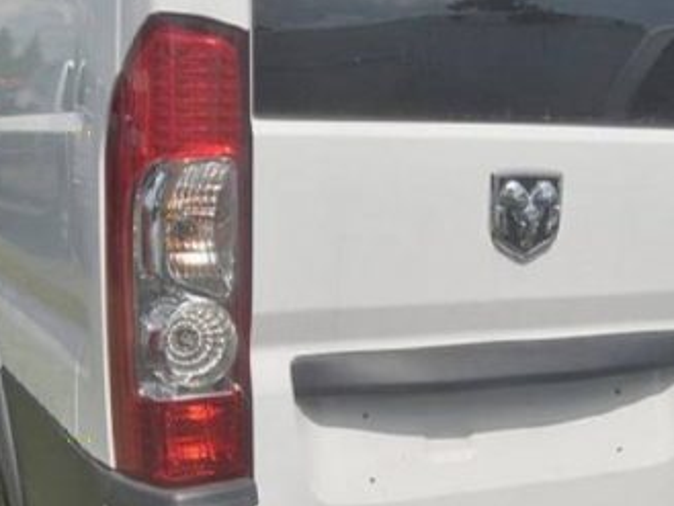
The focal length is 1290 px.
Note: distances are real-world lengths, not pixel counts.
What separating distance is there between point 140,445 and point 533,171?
83 cm

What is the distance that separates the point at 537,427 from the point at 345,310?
48 cm

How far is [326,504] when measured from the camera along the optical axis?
2.21m

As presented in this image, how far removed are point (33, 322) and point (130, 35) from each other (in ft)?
2.83

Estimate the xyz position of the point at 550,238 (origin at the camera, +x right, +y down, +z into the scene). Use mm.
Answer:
(386, -27, 2312)

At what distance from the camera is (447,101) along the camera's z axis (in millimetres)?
2240

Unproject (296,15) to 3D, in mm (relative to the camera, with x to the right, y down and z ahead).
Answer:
(-63, -384, 2137)

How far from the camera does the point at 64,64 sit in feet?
8.05

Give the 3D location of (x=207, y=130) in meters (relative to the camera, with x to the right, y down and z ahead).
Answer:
(-0.20, -0.19, 2.07)

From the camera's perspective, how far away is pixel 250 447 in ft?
7.01

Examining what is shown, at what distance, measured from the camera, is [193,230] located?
209cm

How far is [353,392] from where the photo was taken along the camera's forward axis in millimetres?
2204

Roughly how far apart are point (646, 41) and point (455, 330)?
2.19 ft

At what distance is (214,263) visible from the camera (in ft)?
6.89

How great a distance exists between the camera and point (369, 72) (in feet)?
7.17

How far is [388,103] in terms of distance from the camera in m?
2.19
